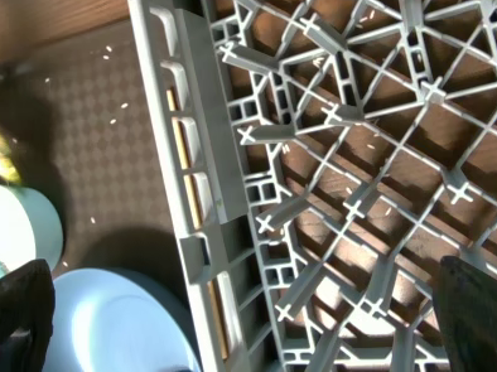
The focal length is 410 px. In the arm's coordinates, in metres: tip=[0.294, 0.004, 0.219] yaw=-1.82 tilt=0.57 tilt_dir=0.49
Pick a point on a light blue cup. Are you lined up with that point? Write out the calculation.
Light blue cup: at (8, 222)
Spot straight below the gripper: (359, 195)
Error right in the picture ≈ -0.377 m
Error up in the picture ≈ -0.060 m
Picture right, in the arm's axes = (cos(yaw), sin(yaw)) = (cos(-1.82), sin(-1.82)) = (-0.247, -0.969)
Picture up, in the arm's axes = (-sin(yaw), cos(yaw)) = (0.969, -0.247)
Move = error right × picture right + error up × picture up = -0.377 × (-0.247, -0.969) + (-0.060) × (0.969, -0.247) = (0.035, 0.380) m
Target = tip + move = (0.294, 0.004) + (0.035, 0.380) = (0.329, 0.384) m
Distance to move = √(0.035² + 0.380²) = 0.382 m
Lined up (within 0.02 m)? 0.382 ≥ 0.02, so no
